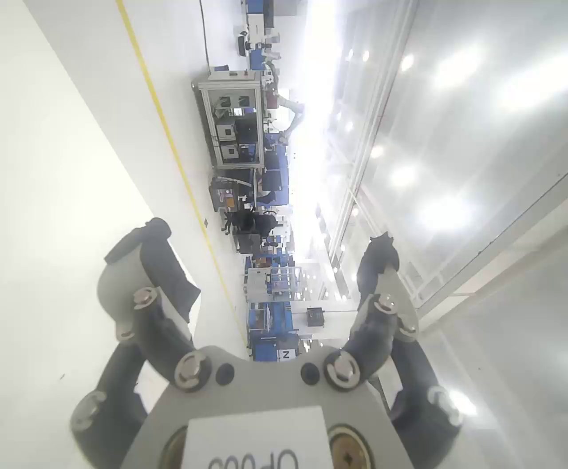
[request] Which of the surface at (367,21) and the one-letter sign at (286,353) is at the greater distance from the camera?
[reply] the one-letter sign at (286,353)
[request] Length of the straight line joining the surface at (53,171) and the one-letter sign at (286,353)? Measure in meters.
[reply] about 7.39 metres
[request] Distance of the surface at (367,21) relative to the surface at (214,315)? Measure in meters.
[reply] about 6.99 metres
[request] Which lies at a shorter distance from the camera: the surface at (218,217) or the surface at (53,171)?
[reply] the surface at (53,171)
[request] Which is closer to the camera if you compare the surface at (330,200) and the surface at (193,186)?
[reply] the surface at (193,186)
[request] The surface at (372,143) — depth? Measure in meters.
[reply] about 5.35 metres
[request] If I'm looking through this camera, how far away is the surface at (214,315)? Measure in meters.
[reply] about 3.15 metres
